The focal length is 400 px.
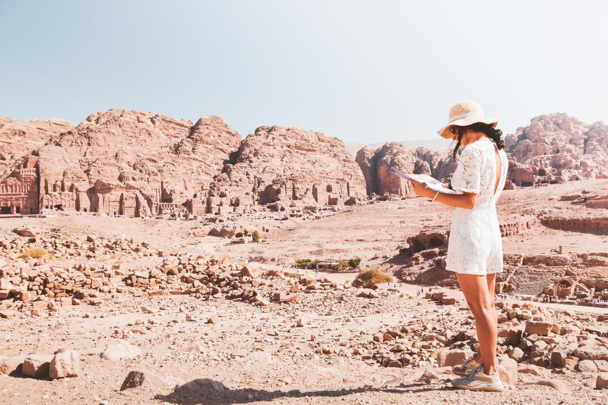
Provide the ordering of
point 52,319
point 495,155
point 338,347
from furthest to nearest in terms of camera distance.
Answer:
point 52,319 > point 338,347 > point 495,155

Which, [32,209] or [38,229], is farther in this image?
[32,209]

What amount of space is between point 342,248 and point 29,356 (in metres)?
30.3

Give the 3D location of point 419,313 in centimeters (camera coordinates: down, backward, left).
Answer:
(231, -825, -240)

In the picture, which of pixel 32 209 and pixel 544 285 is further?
pixel 32 209

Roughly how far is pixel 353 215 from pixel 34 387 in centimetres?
5031

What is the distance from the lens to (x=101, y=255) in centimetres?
1623

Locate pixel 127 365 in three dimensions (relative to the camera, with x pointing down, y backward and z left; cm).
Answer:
(184, -444, 199)

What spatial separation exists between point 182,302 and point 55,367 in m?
6.01

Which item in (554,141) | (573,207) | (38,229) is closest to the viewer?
(38,229)

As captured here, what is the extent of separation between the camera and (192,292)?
10.7 m

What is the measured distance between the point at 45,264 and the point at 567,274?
803 inches

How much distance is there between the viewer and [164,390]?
3428mm

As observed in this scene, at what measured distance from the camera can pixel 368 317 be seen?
8153mm

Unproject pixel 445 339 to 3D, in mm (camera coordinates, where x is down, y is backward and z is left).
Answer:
(1921, -5551, -1982)

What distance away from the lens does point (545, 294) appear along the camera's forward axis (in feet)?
52.4

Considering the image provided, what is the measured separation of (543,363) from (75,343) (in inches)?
250

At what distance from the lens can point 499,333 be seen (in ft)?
16.6

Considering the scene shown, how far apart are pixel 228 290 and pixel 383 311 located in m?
4.22

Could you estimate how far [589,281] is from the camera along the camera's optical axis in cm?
1657

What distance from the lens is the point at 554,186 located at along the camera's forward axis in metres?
51.6

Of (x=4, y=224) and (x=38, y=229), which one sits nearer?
(x=38, y=229)

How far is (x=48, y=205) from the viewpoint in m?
52.5
